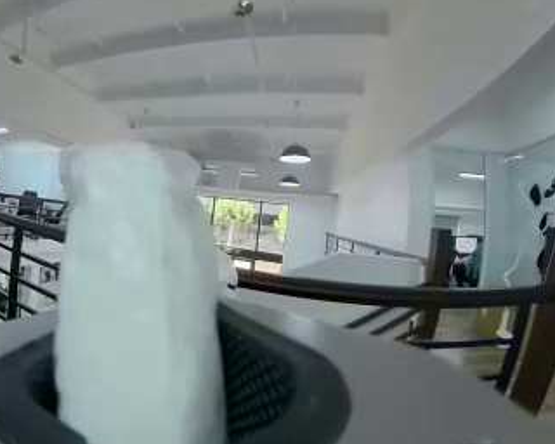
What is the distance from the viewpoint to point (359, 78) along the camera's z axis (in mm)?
4343

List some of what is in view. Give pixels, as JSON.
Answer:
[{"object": "tissue", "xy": [132, 302]}]

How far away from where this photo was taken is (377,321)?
240.5cm

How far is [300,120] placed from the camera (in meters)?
5.649

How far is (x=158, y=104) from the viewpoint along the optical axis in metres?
4.697

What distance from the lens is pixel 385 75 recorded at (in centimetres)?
337.3

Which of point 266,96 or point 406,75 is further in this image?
point 266,96

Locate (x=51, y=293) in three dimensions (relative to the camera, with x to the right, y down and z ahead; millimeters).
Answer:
(-1204, 491, 1122)

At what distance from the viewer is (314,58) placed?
12.073ft

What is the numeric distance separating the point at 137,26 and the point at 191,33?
0.780m

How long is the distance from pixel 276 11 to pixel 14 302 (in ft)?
12.805

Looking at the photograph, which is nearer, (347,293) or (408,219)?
(347,293)

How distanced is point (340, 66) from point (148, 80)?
11.284ft

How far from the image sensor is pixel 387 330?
2401mm

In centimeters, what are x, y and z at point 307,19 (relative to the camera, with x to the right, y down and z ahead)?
(58.1, -248.1, 286.4)

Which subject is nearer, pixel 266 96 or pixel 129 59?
pixel 129 59

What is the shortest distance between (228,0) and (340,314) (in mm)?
3422

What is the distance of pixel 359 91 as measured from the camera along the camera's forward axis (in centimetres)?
438.1
